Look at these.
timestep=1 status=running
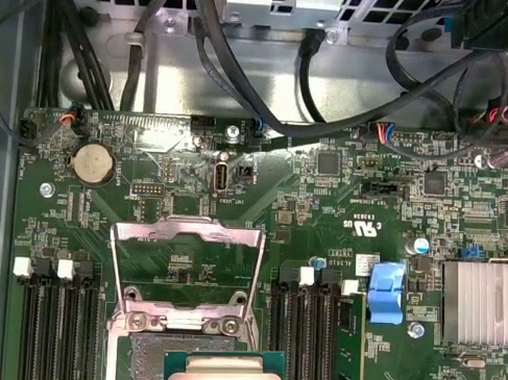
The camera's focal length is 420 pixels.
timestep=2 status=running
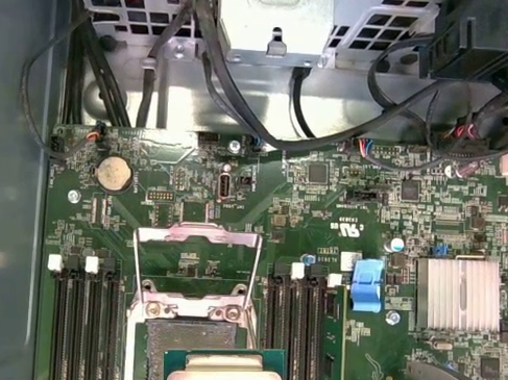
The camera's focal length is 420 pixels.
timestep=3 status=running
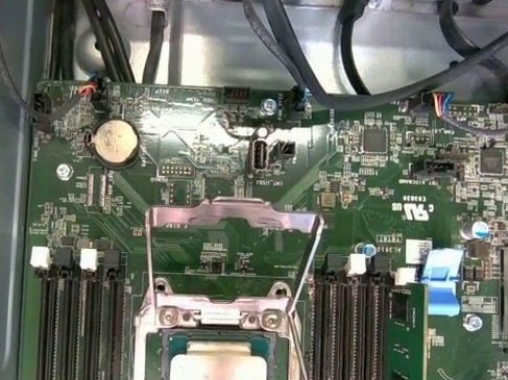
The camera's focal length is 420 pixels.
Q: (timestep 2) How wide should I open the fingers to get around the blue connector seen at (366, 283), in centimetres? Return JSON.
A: {"answer_cm": 1.8}
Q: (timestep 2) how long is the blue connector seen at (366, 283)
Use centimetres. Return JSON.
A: {"answer_cm": 3.1}
